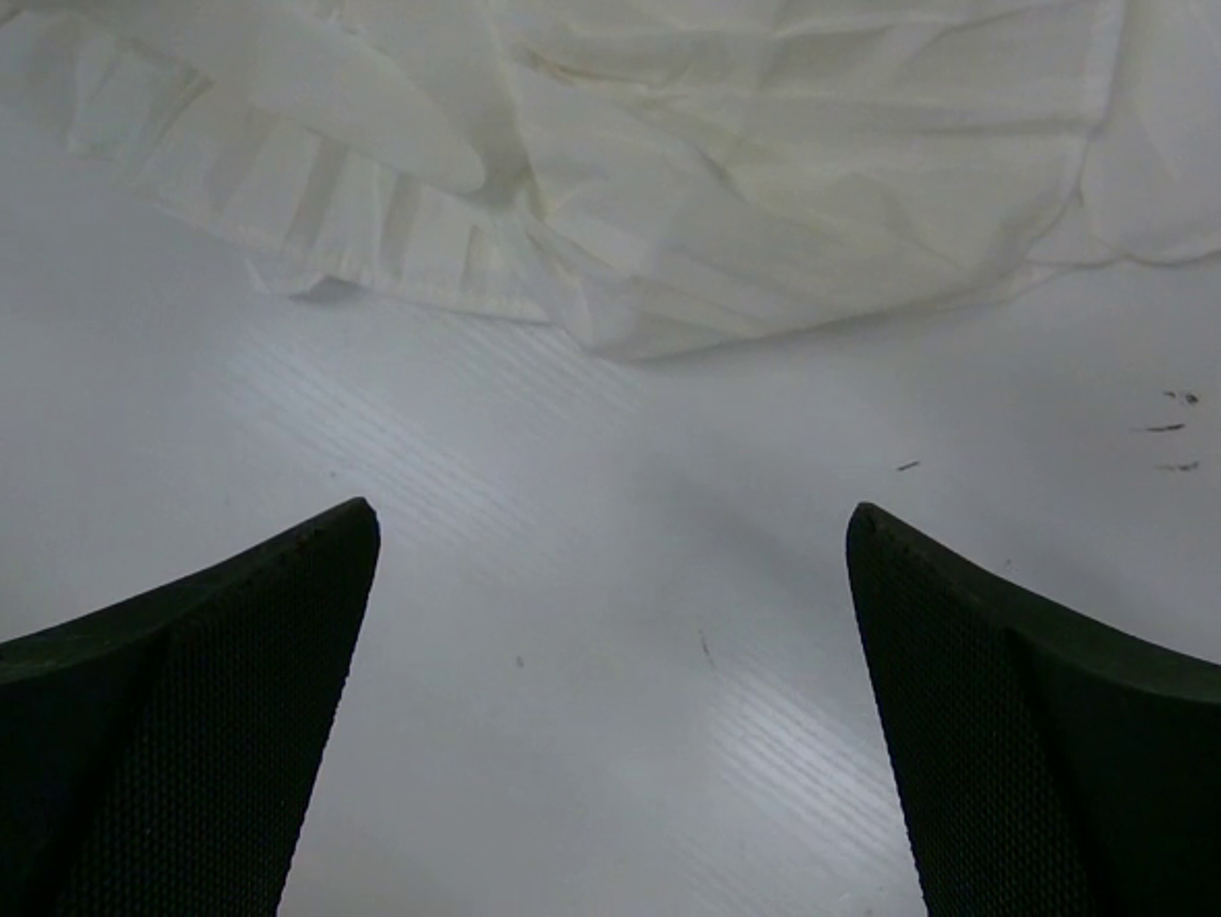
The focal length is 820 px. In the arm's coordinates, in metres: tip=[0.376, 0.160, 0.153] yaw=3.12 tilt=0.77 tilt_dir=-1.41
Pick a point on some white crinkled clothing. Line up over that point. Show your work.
White crinkled clothing: pixel (657, 139)
Spot straight below the gripper: (694, 422)
Error right in the picture ≈ -0.007 m
Error up in the picture ≈ 0.088 m
Picture right, in the arm's axes = (cos(yaw), sin(yaw)) = (cos(3.12), sin(3.12)) = (-1.000, 0.022)
Picture up, in the arm's axes = (-sin(yaw), cos(yaw)) = (-0.022, -1.000)
Move = error right · picture right + error up · picture up = -0.007 · (-1.000, 0.022) + 0.088 · (-0.022, -1.000) = (0.005, -0.088) m
Target = tip + move = (0.376, 0.160) + (0.005, -0.088) = (0.381, 0.072) m
Distance to move = √(0.005² + (-0.088)²) = 0.088 m
Lined up already (within 0.02 m)? 0.088 ≥ 0.02, so no
